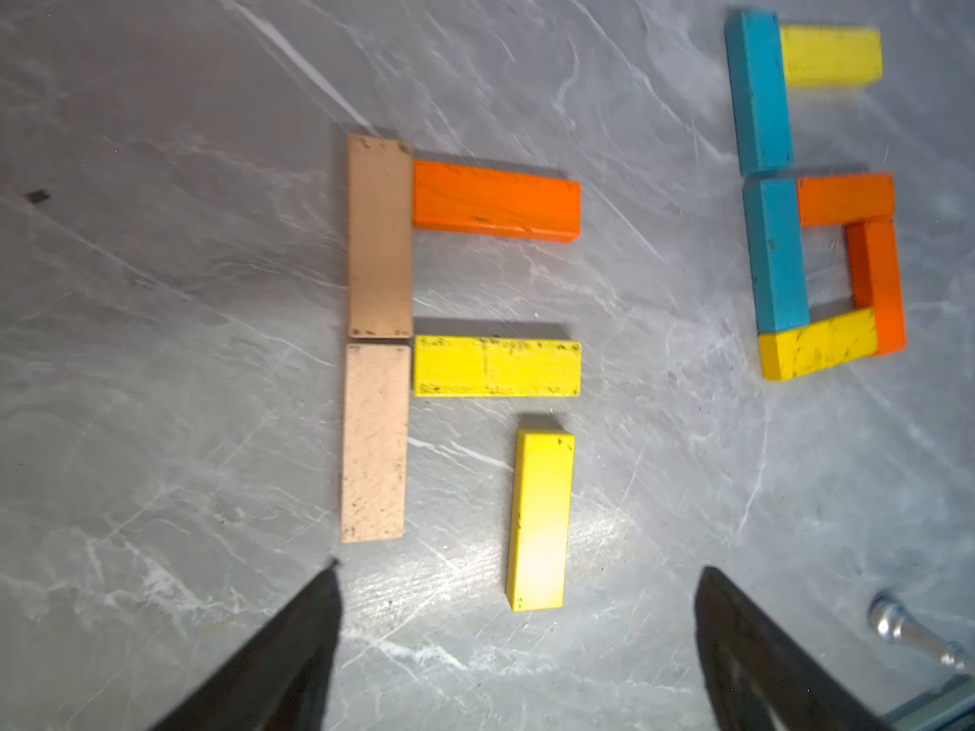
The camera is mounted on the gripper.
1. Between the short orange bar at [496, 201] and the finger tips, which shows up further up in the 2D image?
the short orange bar at [496, 201]
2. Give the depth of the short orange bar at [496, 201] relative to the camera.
20.9 centimetres
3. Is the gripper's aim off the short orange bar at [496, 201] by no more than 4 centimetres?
no
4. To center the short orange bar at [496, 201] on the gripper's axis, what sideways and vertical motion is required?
left: 1.2 centimetres / up: 6.1 centimetres
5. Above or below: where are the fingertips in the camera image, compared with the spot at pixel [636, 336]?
below
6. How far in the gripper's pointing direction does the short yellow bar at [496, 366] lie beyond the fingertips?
12.4 centimetres
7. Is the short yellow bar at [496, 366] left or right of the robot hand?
left
